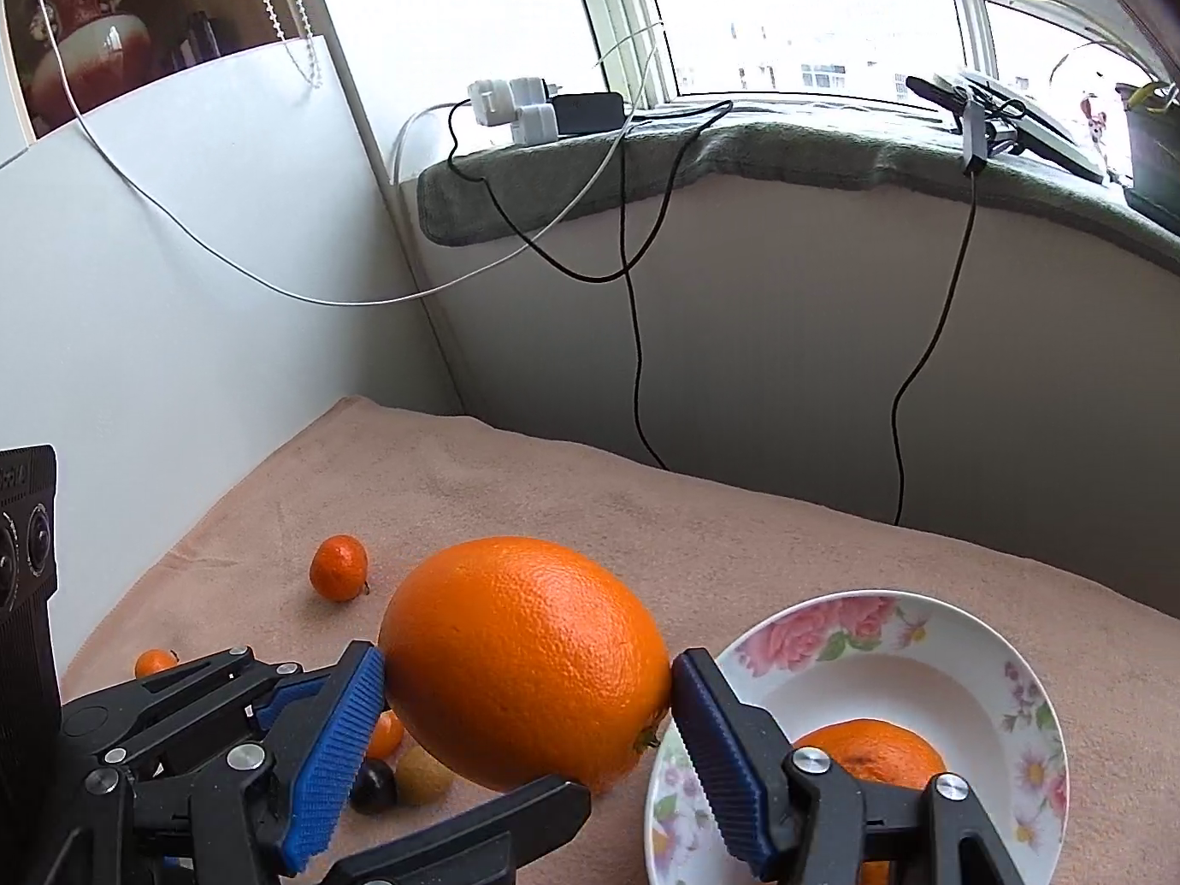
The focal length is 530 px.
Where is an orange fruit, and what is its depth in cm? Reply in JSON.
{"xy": [526, 667], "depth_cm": 10.2}
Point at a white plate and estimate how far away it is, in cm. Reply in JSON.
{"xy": [905, 659], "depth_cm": 17.7}
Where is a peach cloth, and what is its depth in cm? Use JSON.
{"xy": [445, 482], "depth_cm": 37.2}
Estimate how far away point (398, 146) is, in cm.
44.6
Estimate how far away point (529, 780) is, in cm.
10.3
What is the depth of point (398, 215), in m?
0.490
